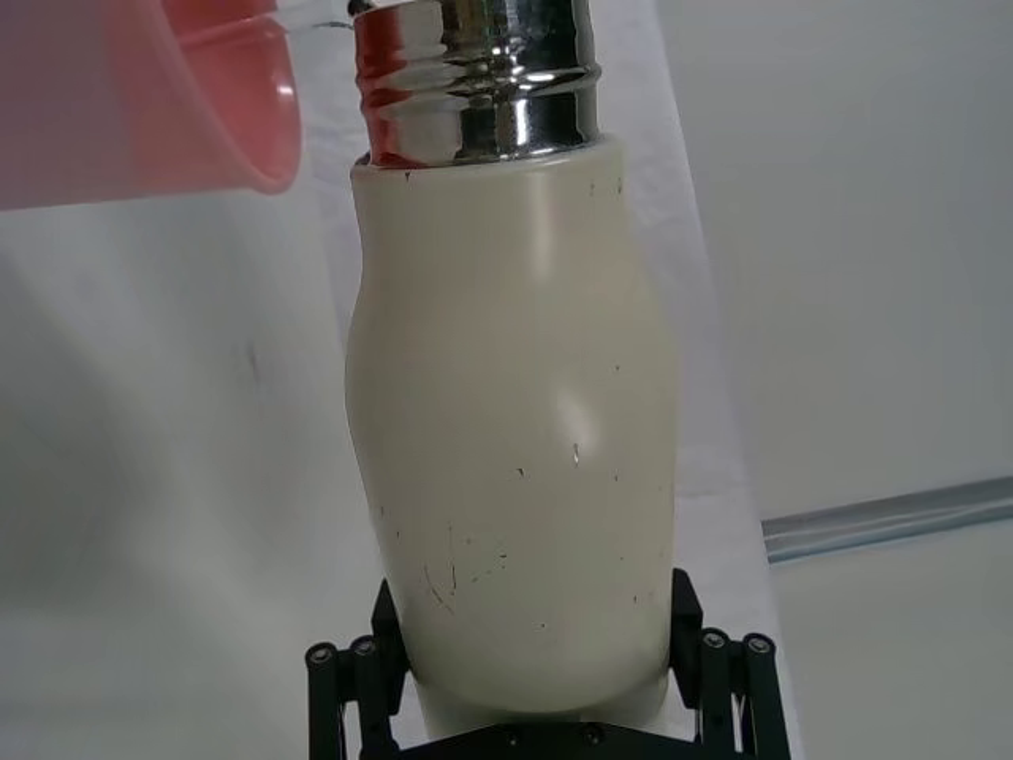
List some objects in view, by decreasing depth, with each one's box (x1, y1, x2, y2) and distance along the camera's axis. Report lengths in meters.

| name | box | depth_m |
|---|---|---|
| white cloth | [0, 0, 777, 760] | 0.216 |
| pink plastic cup | [0, 0, 301, 211] | 0.083 |

